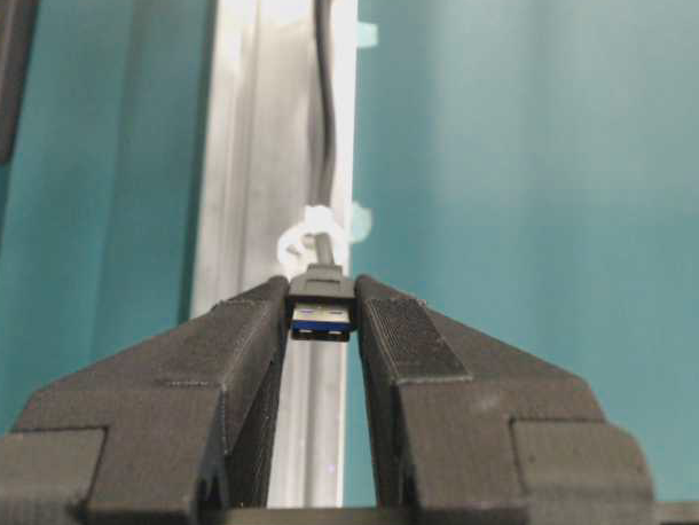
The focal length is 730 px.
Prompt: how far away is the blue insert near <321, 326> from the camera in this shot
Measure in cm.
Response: roughly 16 cm

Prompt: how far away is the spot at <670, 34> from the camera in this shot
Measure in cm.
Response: roughly 35 cm

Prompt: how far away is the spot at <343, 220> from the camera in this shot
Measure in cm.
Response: roughly 31 cm

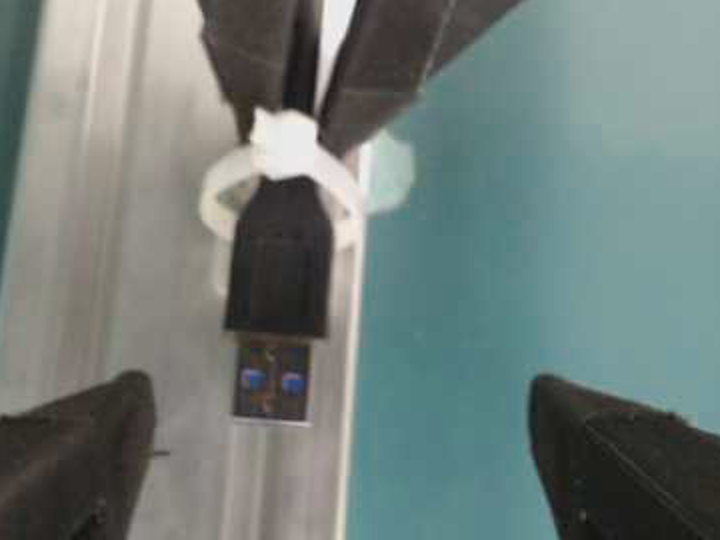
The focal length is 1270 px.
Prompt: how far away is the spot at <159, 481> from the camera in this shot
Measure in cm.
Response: roughly 20 cm

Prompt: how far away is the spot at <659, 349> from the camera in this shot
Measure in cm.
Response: roughly 24 cm

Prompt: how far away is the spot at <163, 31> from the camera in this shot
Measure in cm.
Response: roughly 24 cm

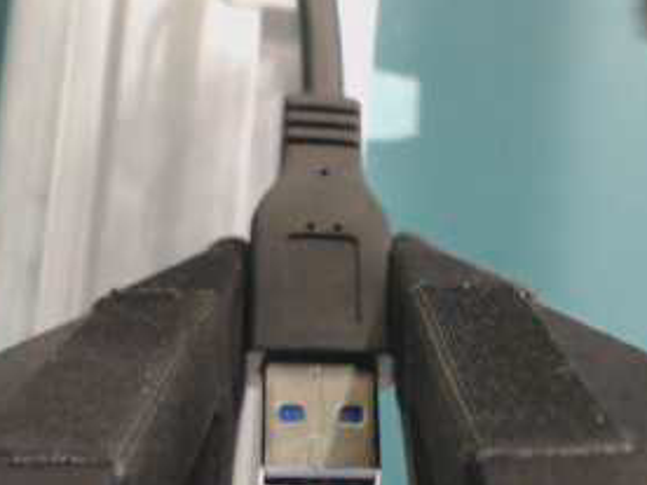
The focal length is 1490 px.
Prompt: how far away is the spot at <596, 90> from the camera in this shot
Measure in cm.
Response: roughly 27 cm

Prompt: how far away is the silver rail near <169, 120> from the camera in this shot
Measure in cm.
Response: roughly 26 cm

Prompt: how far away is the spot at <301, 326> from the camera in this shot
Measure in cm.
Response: roughly 16 cm

